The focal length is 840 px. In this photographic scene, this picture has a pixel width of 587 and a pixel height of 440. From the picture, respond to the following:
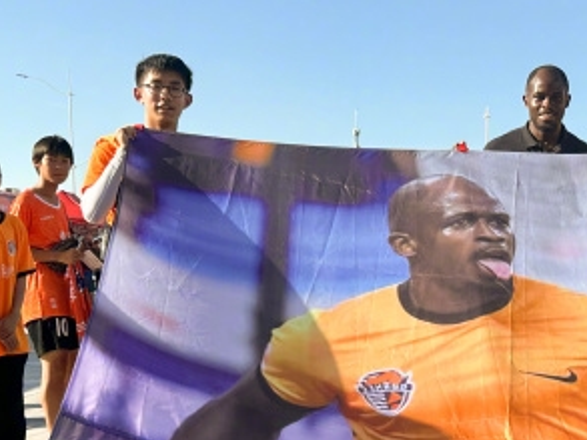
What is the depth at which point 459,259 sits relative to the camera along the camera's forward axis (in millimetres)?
2970

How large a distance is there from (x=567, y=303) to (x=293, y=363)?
996 mm

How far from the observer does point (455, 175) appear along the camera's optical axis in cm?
319

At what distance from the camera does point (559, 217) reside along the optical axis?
310 cm

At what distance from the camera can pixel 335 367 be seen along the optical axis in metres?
2.67

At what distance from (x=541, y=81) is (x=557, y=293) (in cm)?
134

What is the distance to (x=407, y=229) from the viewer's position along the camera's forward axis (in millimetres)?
3035

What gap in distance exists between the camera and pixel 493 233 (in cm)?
304

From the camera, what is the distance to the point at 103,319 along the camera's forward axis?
2644mm

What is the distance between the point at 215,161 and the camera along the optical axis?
124 inches

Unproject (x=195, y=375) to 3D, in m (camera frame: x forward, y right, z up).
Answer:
(2.61, -0.29, -0.48)

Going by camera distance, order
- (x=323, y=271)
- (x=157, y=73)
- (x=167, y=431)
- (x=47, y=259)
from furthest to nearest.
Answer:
1. (x=47, y=259)
2. (x=157, y=73)
3. (x=323, y=271)
4. (x=167, y=431)

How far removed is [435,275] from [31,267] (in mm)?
2633

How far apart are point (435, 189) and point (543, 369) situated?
2.72 ft

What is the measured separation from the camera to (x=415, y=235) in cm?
302

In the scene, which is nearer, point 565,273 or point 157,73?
point 565,273

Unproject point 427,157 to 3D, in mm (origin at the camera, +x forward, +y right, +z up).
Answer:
(3230, 518, 243)

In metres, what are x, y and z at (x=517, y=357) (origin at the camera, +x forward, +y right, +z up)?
(2.69, 0.74, -0.45)

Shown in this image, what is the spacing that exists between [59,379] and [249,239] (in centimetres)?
230

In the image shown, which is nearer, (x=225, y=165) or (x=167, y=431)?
(x=167, y=431)

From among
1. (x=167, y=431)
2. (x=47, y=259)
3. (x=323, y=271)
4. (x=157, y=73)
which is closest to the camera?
(x=167, y=431)

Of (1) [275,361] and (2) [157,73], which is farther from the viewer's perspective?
(2) [157,73]

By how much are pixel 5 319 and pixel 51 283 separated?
12.3 inches
